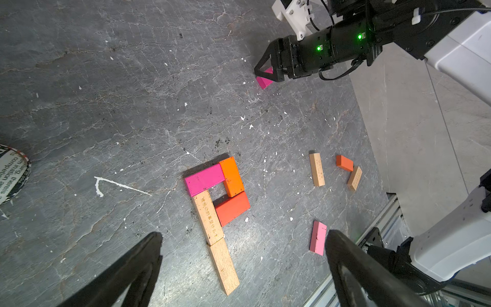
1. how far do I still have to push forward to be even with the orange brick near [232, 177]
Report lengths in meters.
~0.179 meters
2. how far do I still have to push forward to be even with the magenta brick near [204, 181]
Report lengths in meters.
~0.156 meters
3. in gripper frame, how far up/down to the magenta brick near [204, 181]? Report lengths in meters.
down by 0.079 meters
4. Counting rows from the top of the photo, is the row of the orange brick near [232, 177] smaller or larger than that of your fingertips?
smaller
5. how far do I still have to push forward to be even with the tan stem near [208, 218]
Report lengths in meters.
~0.127 meters
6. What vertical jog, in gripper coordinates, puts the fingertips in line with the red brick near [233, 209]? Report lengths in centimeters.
down by 12.8 centimeters
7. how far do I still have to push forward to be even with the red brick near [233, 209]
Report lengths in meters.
~0.150 meters
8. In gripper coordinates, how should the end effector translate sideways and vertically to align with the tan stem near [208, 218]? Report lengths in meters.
left by 0.056 meters; down by 0.122 meters
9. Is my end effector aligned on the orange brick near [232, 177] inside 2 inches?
no
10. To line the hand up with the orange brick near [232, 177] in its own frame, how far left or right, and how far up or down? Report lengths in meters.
left by 0.022 meters; down by 0.089 meters
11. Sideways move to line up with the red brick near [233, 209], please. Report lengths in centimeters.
left by 1.9 centimeters
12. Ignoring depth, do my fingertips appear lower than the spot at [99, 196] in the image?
yes
